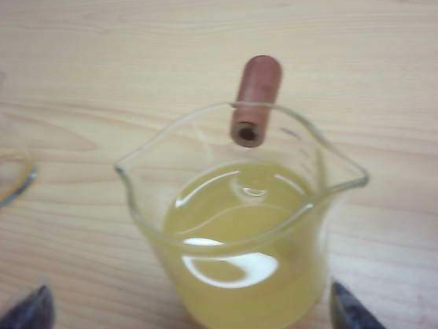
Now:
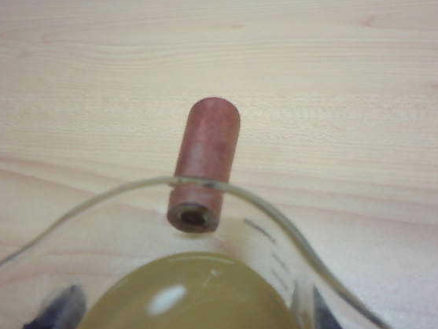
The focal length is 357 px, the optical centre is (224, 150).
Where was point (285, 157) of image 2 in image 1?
[318, 107]
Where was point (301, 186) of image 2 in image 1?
[330, 128]
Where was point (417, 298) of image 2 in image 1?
[411, 201]
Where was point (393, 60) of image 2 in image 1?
[422, 31]
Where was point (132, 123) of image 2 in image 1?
[195, 84]
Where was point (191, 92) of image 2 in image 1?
[243, 59]
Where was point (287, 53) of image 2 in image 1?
[327, 26]
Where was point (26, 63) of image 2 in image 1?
[107, 38]
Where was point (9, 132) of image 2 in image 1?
[100, 90]
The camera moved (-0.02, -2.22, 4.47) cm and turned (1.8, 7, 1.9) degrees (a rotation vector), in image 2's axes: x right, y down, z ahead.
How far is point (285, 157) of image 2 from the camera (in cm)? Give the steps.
Same point in image 1: (318, 107)
Lens distortion: small
With the camera's turn undone = (318, 107) rotated by (-1.8, -7, -1.9) degrees = (271, 117)
Disparity in y = 117 - 157 = -40 px
Pixels from centre = 117 - 150 = -33 px
Depth = (focal length * move down - pixels from centre * move ahead) / disparity = (357 * (-2.22) - (-33) * 4.47) / (-40) = (-792.54 - (-147.51)) / (-40) = -645.03 / (-40) = 16.1 cm
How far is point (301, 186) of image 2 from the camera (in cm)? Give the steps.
Same point in image 1: (330, 128)
Lens distortion: small
With the camera's turn undone = (330, 128) rotated by (-1.8, -7, -1.9) degrees = (283, 137)
Disparity in y = 137 - 186 = -49 px
Pixels from centre = 137 - 150 = -13 px
Depth = (focal length * move down - pixels from centre * move ahead) / disparity = (357 * (-2.22) - (-13) * 4.47) / (-49) = (-792.54 - (-58.11)) / (-49) = -734.43 / (-49) = 15.0 cm
